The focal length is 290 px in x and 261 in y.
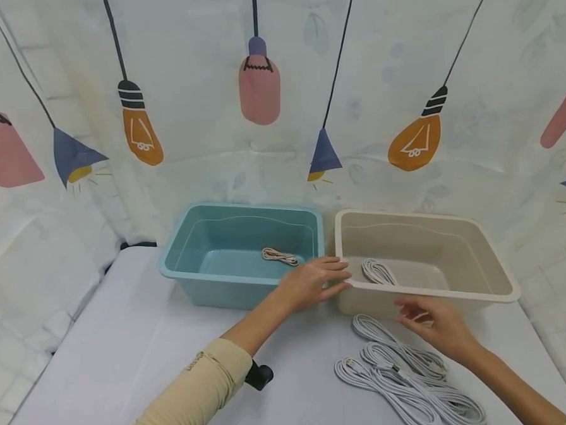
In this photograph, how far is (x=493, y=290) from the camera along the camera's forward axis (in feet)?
1.93

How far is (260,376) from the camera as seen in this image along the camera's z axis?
0.42m

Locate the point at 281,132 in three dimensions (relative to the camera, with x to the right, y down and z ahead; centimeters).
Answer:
(-0.4, -17.6, 58.6)

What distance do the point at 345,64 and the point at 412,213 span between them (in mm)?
410

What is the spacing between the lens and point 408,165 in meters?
0.59

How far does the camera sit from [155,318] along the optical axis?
2.125ft

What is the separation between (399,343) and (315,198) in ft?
1.24

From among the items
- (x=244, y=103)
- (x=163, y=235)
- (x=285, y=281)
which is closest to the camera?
(x=285, y=281)

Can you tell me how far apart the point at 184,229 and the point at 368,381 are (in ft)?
1.63

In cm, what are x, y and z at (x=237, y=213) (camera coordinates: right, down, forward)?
(-11.0, 0.2, 69.6)

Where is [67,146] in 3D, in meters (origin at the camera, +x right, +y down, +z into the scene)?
(-0.424, -0.143, 0.564)

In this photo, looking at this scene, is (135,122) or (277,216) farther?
(277,216)

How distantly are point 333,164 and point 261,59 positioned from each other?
0.24 m

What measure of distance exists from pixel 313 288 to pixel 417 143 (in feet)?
1.16

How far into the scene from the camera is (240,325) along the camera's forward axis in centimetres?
42.7

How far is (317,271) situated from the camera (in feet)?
1.59

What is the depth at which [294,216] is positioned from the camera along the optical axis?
691mm

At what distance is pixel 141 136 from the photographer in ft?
1.79

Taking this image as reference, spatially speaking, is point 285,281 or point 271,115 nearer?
point 285,281

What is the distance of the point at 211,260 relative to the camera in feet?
2.52

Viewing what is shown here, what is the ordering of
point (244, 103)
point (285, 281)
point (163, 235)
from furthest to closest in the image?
point (163, 235) > point (244, 103) > point (285, 281)

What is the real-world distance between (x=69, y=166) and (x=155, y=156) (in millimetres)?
186

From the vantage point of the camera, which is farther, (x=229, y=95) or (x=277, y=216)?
(x=277, y=216)
